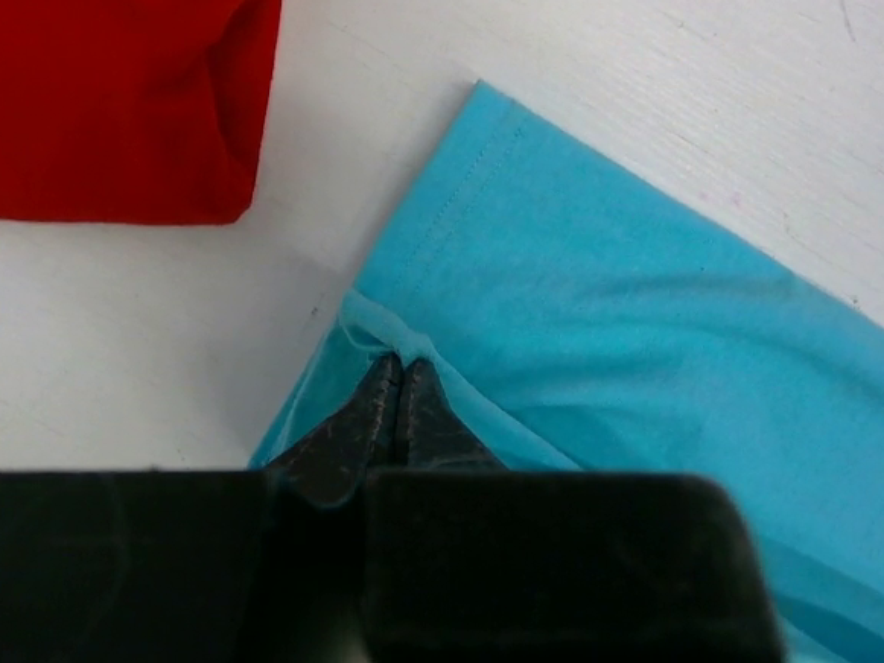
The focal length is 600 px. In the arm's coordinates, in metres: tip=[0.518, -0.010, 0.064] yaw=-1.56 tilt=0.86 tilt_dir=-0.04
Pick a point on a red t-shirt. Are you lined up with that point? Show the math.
Red t-shirt: at (113, 57)
Where the gripper would land if lowered vertically: (404, 355)
Error right in the image ≈ -0.074 m
Error up in the image ≈ 0.080 m
Image right, in the arm's axes = (cos(yaw), sin(yaw)) = (cos(-1.56), sin(-1.56)) = (0.011, -1.000)
Image up, in the arm's axes = (-sin(yaw), cos(yaw)) = (1.000, 0.011)
Move = error right × image right + error up × image up = -0.074 × (0.011, -1.000) + 0.080 × (1.000, 0.011) = (0.079, 0.075) m
Goal = tip + move = (0.518, -0.010) + (0.079, 0.075) = (0.597, 0.065) m
Distance to move = √(0.079² + 0.075²) = 0.109 m
Lined up (within 0.02 m)? 0.109 ≥ 0.02, so no
